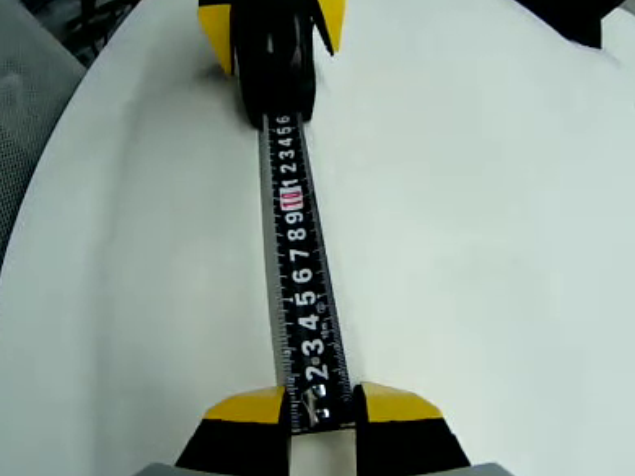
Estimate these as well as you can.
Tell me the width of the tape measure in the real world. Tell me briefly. Just about 1.0 inches.
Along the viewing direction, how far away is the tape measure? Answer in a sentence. It's 4.8 inches away.
